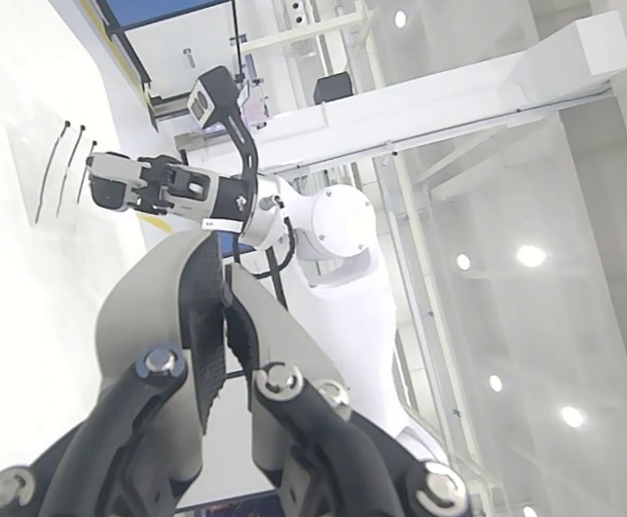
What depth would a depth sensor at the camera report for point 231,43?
about 3.20 metres
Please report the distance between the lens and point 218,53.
about 3.26 metres
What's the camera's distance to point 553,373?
about 4.41 metres
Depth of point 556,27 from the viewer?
about 3.61 metres
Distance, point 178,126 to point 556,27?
about 3.08 metres
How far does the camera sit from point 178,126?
about 4.11 metres
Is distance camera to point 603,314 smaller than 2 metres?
no
